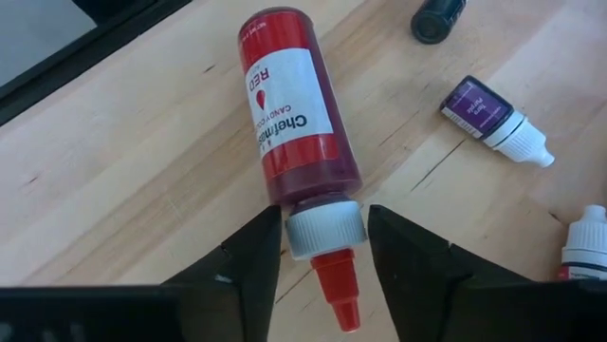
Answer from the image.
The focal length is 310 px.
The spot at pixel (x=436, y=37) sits 15.4cm from the camera.
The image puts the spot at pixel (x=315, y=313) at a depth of 11.8cm.
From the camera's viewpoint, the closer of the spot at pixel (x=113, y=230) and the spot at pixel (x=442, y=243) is the spot at pixel (x=442, y=243).
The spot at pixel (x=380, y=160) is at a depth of 13.8cm.
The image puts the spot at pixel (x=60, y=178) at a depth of 13.6cm.
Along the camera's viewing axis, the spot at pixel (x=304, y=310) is 11.8cm out.
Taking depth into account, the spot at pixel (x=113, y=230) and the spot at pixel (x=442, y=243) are 12.6cm apart.
